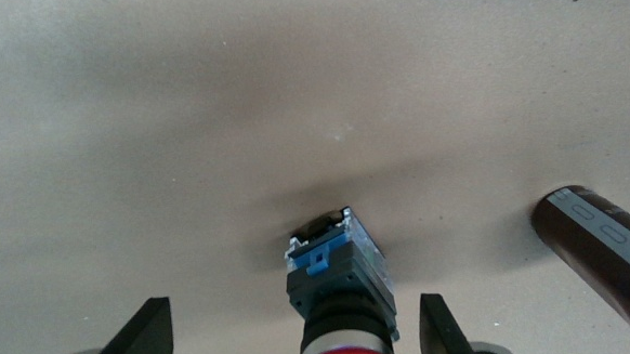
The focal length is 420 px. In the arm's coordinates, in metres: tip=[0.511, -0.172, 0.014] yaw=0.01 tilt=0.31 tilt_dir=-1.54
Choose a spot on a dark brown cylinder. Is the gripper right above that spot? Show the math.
Dark brown cylinder: pixel (609, 248)
Spot straight below the gripper: (300, 267)
Offset right in the picture ≈ 0.106 m
Offset up in the picture ≈ 0.033 m
Picture right, in the arm's axes = (cos(yaw), sin(yaw)) = (cos(0.01), sin(0.01)) = (1.000, 0.010)
Picture up, in the arm's axes = (-sin(yaw), cos(yaw)) = (-0.010, 1.000)
Move = offset right × picture right + offset up × picture up = 0.106 × (1.000, 0.010) + 0.033 × (-0.010, 1.000) = (0.106, 0.034) m
Goal = tip + move = (0.511, -0.172) + (0.106, 0.034) = (0.617, -0.138) m
Length of the move = √(0.106² + 0.034²) = 0.111 m
Lined up (within 0.02 m)? 0.111 ≥ 0.02, so no
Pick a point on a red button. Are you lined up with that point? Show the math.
Red button: pixel (343, 299)
Spot straight below the gripper: (300, 267)
Offset right in the picture ≈ 0.017 m
Offset up in the picture ≈ 0.021 m (measured in the arm's xy plane; from this camera angle, the point appears below the landing spot)
Picture right, in the arm's axes = (cos(yaw), sin(yaw)) = (cos(0.01), sin(0.01)) = (1.000, 0.010)
Picture up, in the arm's axes = (-sin(yaw), cos(yaw)) = (-0.010, 1.000)
Move = offset right × picture right + offset up × picture up = 0.017 × (1.000, 0.010) + 0.021 × (-0.010, 1.000) = (0.017, 0.021) m
Goal = tip + move = (0.511, -0.172) + (0.017, 0.021) = (0.528, -0.151) m
Length of the move = √(0.017² + 0.021²) = 0.027 m
Lined up (within 0.02 m)? 0.027 ≥ 0.02, so no
